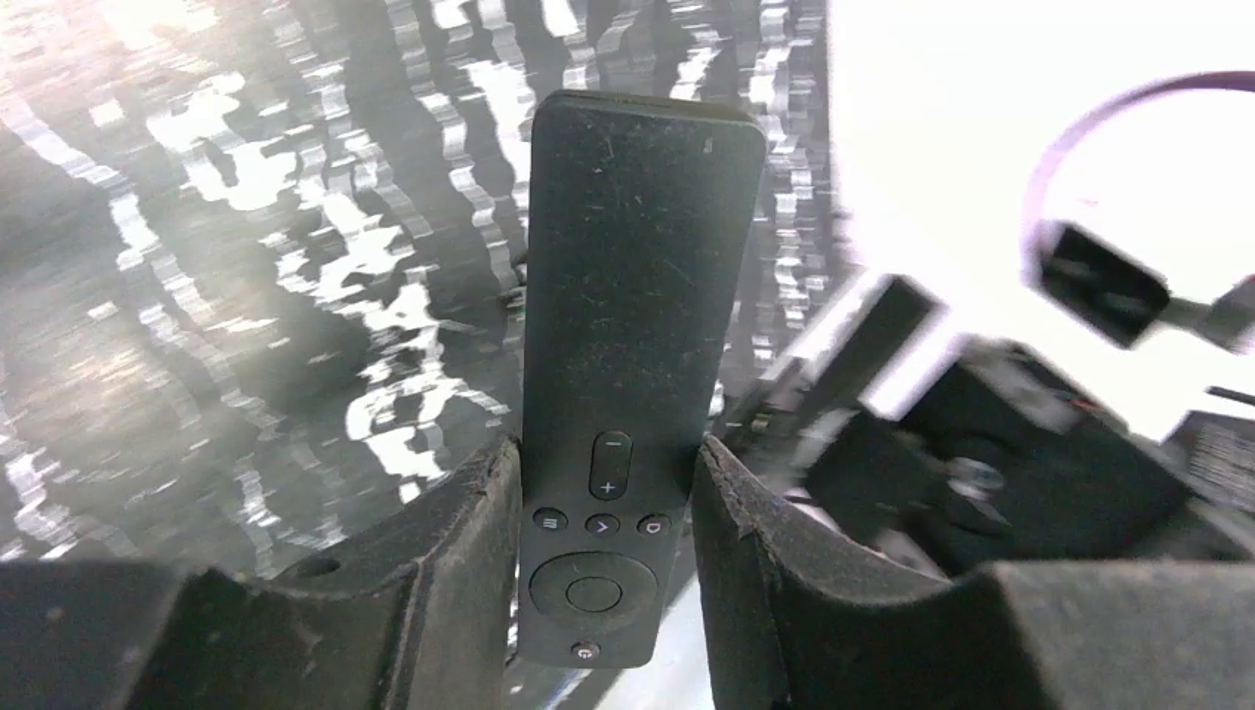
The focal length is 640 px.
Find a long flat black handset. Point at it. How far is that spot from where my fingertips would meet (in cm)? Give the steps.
Where the fingertips would meet: at (605, 437), depth ≈ 14.9 cm
Long flat black handset: at (637, 266), depth ≈ 11.0 cm
Forward = object depth - fingertip depth = 11.0 - 14.9 = -3.9 cm
Right of the fingertips ≈ 0.6 cm
Down from the fingertips ≈ -3.4 cm
Distance = sqrt(forward^2 + right^2 + down^2) = sqrt((-3.9)^2 + 0.6^2 + (-3.4)^2) = 5.2 cm
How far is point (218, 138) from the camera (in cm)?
22.4
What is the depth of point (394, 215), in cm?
28.3
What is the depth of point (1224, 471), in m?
0.227
